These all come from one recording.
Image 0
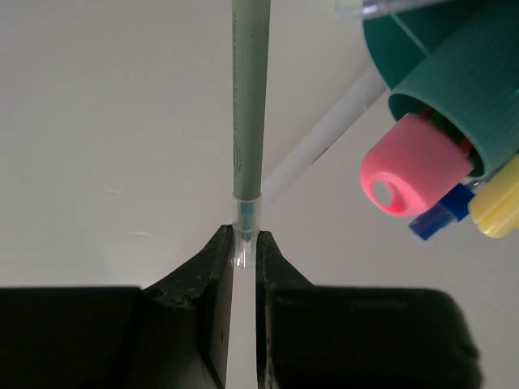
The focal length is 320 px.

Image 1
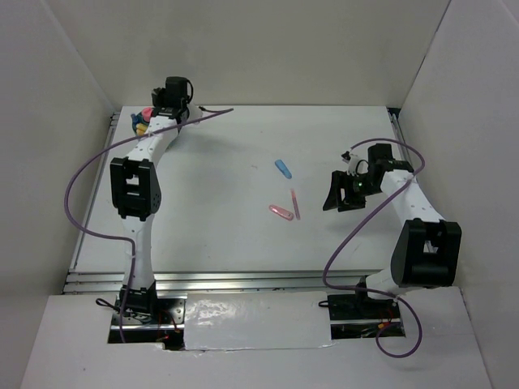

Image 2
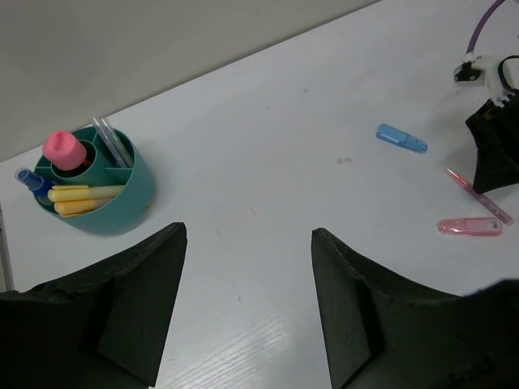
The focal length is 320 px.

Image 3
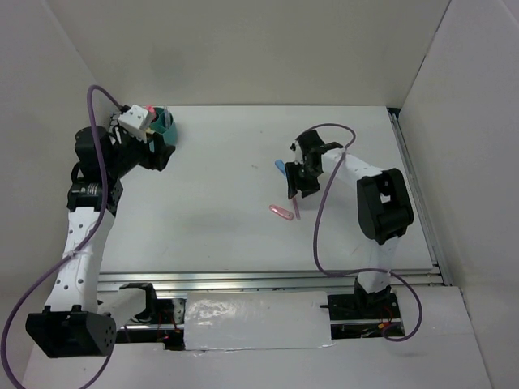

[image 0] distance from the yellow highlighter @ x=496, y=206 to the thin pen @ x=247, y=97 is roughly 0.139 m
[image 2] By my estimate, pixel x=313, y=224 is 0.485 m from the camera.
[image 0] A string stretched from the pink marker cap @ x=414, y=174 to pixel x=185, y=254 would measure 0.385 m.
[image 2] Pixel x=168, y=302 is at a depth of 0.126 m.
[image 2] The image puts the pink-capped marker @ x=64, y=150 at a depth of 0.389 m.
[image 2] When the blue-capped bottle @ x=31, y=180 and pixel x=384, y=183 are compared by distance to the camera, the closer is the blue-capped bottle @ x=31, y=180.
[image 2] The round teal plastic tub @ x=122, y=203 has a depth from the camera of 0.436 m.
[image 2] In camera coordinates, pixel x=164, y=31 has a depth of 0.532 m.
